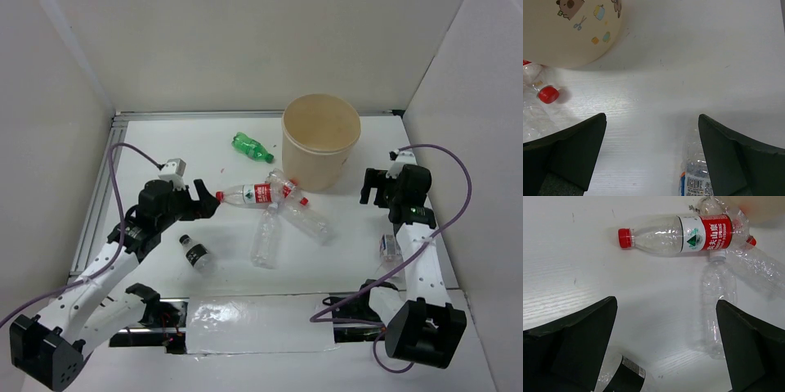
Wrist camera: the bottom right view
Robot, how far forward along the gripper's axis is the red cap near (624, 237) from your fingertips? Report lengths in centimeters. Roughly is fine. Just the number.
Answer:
16
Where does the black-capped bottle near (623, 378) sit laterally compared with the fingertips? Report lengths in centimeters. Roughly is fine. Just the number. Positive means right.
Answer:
-6
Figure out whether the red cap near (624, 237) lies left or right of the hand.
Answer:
left
